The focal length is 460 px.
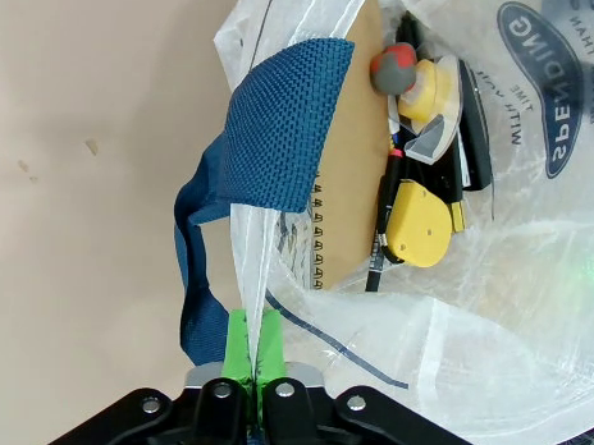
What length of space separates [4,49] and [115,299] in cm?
22.7

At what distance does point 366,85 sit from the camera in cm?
35.2

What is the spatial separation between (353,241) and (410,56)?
15.0cm

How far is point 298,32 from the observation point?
0.114m

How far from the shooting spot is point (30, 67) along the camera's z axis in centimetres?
30.7

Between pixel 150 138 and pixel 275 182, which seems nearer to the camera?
pixel 275 182

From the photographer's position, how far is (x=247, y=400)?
0.356ft

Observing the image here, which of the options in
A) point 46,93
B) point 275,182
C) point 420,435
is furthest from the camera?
point 46,93

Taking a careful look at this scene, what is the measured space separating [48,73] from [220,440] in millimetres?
329

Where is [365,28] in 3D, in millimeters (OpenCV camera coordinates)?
(56, -152, 342)

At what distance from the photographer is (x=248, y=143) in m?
0.115

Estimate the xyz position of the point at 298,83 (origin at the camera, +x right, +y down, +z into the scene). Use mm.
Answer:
(1, -33, 108)

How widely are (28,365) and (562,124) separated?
482mm

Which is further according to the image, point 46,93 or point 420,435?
point 46,93

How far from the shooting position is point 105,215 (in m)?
0.346

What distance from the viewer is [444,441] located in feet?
0.290

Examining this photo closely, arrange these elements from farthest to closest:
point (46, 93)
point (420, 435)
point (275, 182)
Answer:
point (46, 93) → point (275, 182) → point (420, 435)

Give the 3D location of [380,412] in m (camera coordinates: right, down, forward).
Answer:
(0.019, 0.043, 0.098)

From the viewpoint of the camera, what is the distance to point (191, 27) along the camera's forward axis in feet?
1.091

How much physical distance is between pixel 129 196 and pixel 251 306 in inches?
10.08

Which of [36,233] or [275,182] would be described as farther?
[36,233]

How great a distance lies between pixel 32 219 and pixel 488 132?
0.383 m

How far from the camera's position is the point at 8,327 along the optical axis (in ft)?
1.126
